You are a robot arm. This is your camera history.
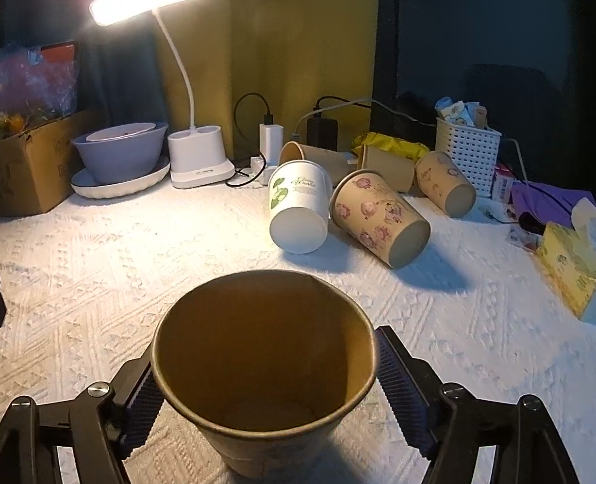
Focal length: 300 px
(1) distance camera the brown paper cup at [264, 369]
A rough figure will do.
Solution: 13 cm
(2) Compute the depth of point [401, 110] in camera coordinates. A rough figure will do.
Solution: 53 cm
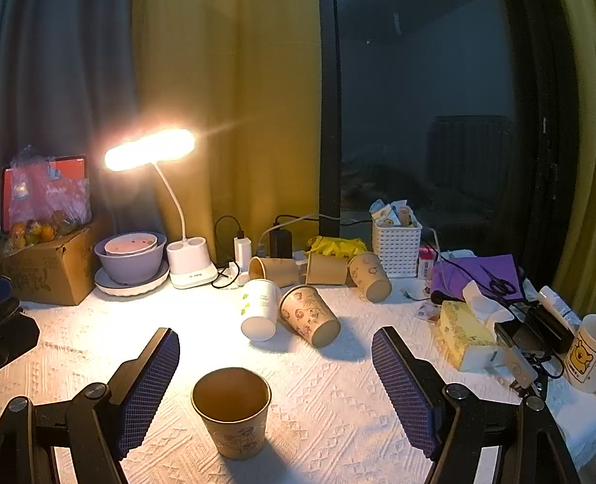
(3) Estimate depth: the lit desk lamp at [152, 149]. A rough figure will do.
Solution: 44 cm
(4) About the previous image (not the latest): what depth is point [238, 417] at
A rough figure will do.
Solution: 13 cm
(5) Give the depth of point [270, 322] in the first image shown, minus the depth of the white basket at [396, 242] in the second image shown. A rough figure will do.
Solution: -49 cm
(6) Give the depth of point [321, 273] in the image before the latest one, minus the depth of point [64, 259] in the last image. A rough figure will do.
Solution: -18 cm
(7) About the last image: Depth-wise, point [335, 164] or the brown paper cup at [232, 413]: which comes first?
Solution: The brown paper cup at [232, 413]
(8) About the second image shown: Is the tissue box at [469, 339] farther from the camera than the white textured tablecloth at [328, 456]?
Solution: Yes
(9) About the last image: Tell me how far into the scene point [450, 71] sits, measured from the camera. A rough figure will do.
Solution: 78 cm
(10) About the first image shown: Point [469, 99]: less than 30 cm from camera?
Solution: No
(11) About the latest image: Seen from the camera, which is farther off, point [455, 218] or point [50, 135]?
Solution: Point [455, 218]
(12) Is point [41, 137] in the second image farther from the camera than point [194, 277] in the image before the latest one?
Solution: Yes
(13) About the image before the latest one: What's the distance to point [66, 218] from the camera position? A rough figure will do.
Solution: 32 cm
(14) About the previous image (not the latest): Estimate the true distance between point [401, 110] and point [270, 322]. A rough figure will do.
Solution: 56 cm
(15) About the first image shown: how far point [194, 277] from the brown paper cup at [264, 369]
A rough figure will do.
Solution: 14 cm
